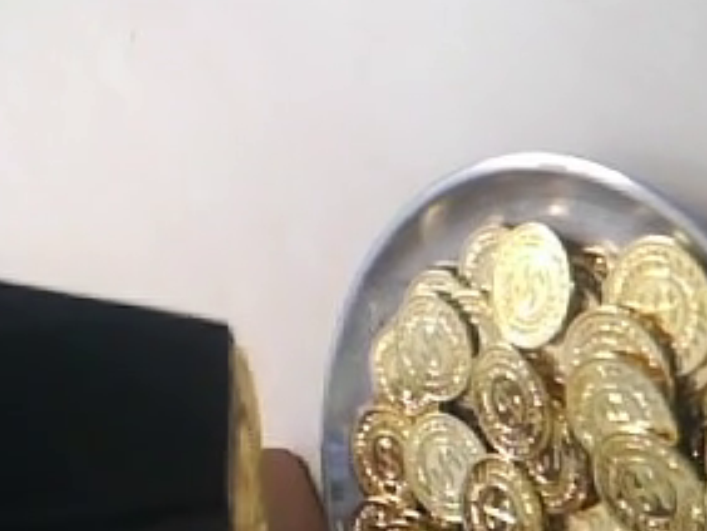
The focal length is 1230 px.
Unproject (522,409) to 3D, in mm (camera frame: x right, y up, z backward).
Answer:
(48, -41, -362)

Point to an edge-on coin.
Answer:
(244,522)

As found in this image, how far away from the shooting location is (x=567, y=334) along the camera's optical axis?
1.119 feet

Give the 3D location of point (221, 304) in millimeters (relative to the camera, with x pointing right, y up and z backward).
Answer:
(-55, -16, -520)

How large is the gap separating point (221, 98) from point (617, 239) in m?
0.224

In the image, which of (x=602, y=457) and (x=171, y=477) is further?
(x=602, y=457)

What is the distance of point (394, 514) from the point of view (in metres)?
0.412

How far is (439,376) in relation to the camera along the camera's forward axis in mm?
390

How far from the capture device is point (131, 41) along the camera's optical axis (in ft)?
1.892

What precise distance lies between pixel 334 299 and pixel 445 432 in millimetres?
80

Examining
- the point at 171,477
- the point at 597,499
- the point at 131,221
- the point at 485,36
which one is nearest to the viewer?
the point at 171,477

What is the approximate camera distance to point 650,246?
320 mm

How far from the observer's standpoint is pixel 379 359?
415mm

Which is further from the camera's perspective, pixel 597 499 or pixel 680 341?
pixel 597 499

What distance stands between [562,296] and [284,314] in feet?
0.522

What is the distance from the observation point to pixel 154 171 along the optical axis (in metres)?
0.566

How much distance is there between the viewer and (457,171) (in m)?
0.368

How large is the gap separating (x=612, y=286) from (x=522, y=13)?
3.39 inches
